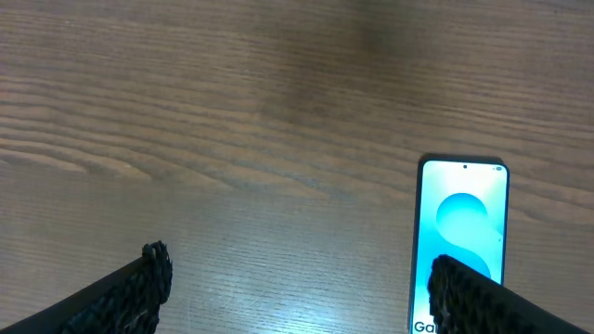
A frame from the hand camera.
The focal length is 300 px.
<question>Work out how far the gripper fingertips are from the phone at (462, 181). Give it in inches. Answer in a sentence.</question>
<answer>The distance from the fingertips to the phone at (462, 181) is 8.5 inches.</answer>
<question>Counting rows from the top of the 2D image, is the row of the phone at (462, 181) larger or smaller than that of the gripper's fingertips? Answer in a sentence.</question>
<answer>The row number is smaller for the phone at (462, 181).</answer>
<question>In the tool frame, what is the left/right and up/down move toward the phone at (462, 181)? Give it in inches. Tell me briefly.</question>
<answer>Move the gripper 5.5 inches right and 2.0 inches down.</answer>
